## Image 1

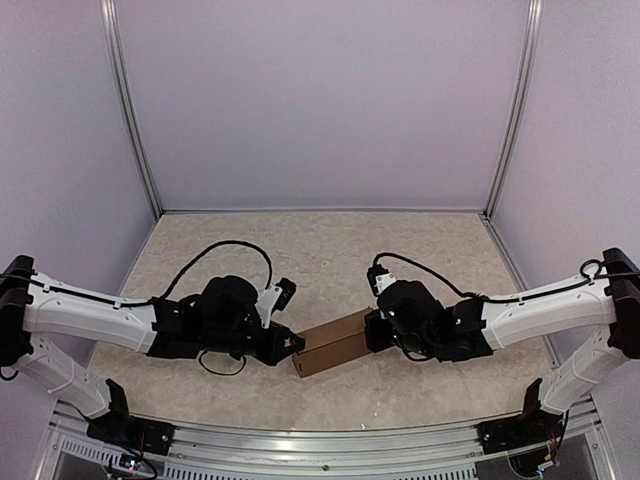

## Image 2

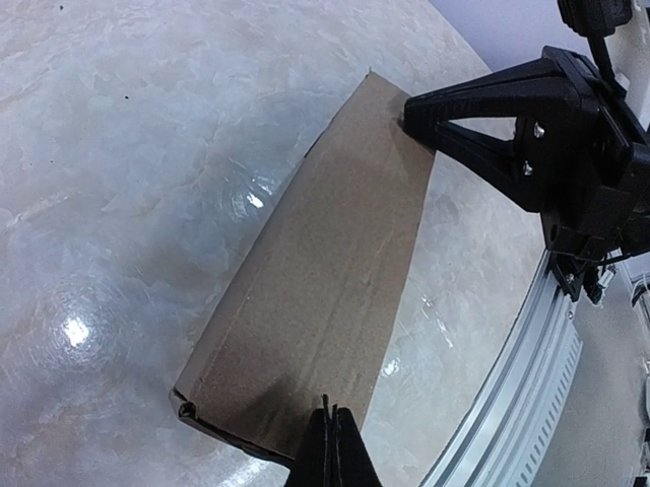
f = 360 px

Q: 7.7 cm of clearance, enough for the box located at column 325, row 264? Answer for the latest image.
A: yes
